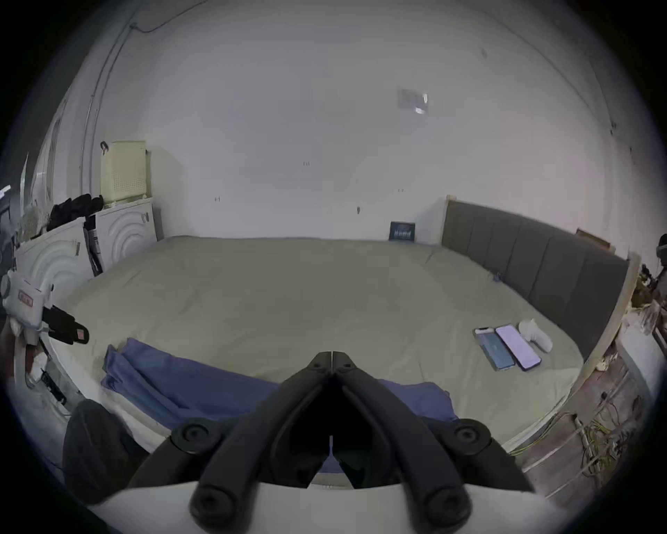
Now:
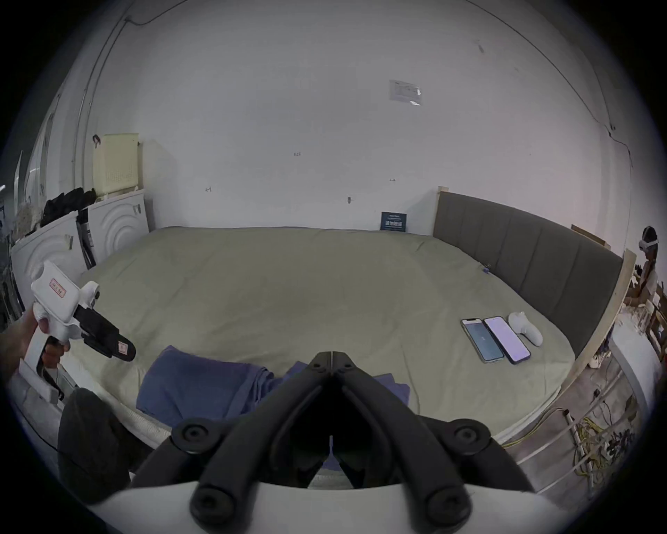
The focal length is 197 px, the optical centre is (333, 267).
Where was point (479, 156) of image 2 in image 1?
[485, 163]
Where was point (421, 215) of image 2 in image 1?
[430, 224]
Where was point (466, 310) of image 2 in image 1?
[478, 319]
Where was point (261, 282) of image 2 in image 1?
[271, 293]
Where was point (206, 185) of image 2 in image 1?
[214, 194]
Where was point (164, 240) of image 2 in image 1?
[172, 249]
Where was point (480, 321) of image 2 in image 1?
[492, 330]
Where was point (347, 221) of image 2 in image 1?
[356, 232]
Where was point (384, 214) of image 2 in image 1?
[393, 224]
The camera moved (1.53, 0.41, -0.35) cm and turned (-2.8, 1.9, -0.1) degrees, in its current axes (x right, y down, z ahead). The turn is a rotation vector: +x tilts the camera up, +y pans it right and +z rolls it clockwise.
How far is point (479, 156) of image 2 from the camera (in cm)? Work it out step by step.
In image 1: (485, 163)
Lens distortion: too large to triangulate
Estimated depth: about 105.5 cm
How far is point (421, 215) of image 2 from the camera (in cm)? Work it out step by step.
In image 1: (430, 224)
Lens distortion: too large to triangulate
Estimated depth: about 125.8 cm
